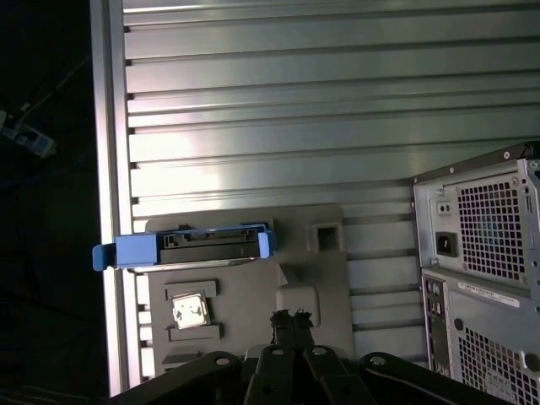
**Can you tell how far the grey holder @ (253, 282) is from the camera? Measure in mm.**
362 millimetres

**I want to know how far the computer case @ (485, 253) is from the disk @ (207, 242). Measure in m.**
0.230 metres

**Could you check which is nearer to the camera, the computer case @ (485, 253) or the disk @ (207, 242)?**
the disk

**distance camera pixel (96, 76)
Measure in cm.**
37.4 centimetres

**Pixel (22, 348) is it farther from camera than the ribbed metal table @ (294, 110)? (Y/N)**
Y

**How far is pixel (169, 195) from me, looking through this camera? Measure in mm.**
371 millimetres

